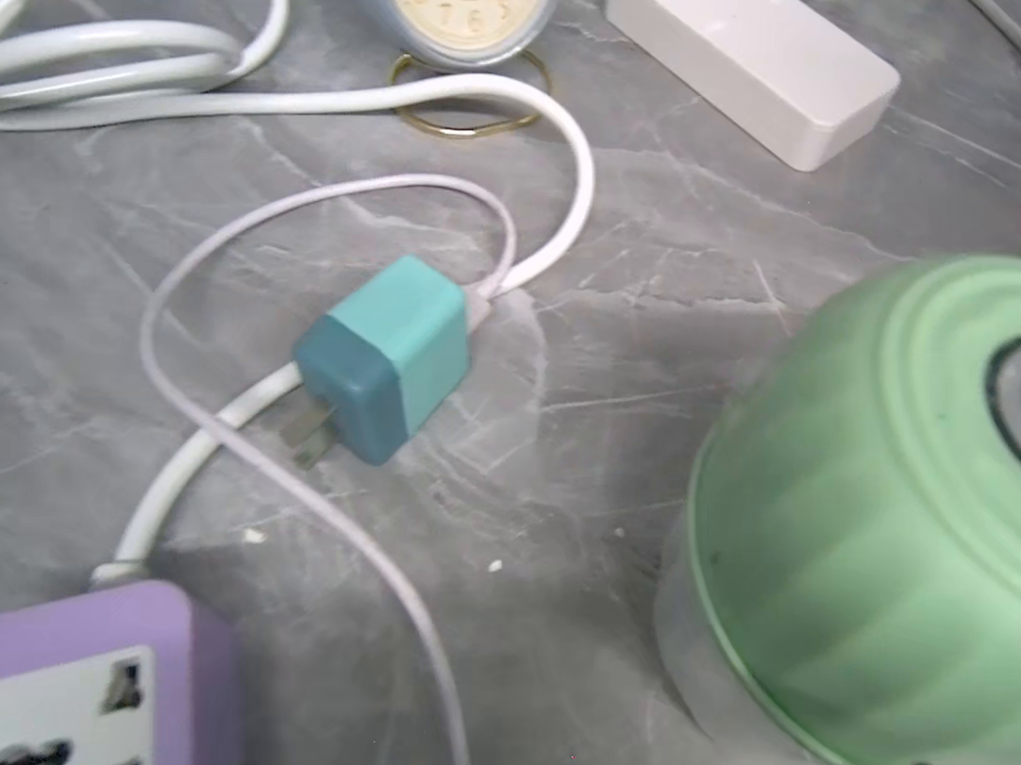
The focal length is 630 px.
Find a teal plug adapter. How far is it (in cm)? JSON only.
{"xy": [387, 355], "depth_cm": 17.0}
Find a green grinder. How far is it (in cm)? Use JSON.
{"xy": [978, 567], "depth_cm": 8.6}
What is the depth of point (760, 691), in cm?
12.0
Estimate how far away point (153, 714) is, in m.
0.133
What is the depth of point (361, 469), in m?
0.196
